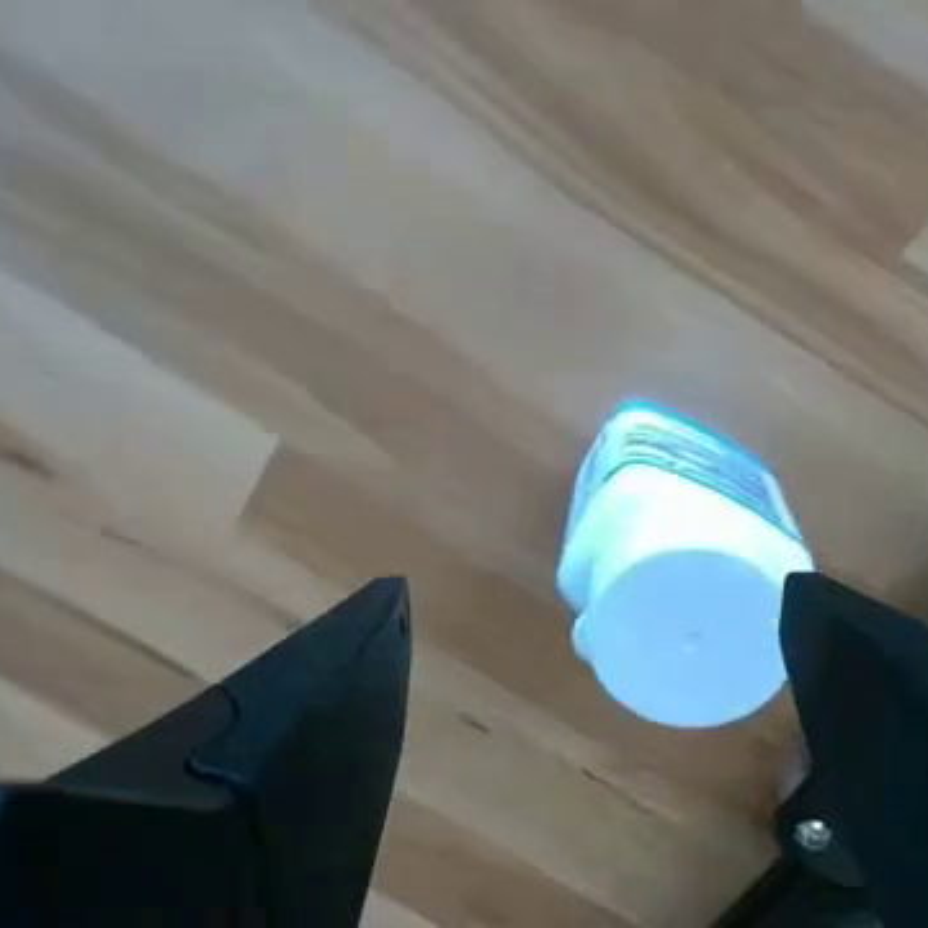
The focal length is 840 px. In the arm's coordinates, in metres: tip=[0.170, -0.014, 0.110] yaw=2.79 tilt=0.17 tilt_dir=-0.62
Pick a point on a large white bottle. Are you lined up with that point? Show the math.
Large white bottle: pixel (676, 573)
Where the gripper would land: (633, 443)
Offset right in the image ≈ 0.009 m
Offset up in the image ≈ -0.014 m
Image right, in the arm's axes = (cos(yaw), sin(yaw)) = (cos(2.79), sin(2.79)) = (-0.939, 0.344)
Image up, in the arm's axes = (-sin(yaw), cos(yaw)) = (-0.344, -0.939)
Move = offset right × image right + offset up × image up = 0.009 × (-0.939, 0.344) + (-0.014) × (-0.344, -0.939) = (-0.004, 0.016) m
Goal = tip + move = (0.170, -0.014) + (-0.004, 0.016) = (0.166, 0.002) m
Length of the move = √((-0.004)² + 0.016²) = 0.016 m
Lined up (within 0.02 m)? 0.016 < 0.02, so yes
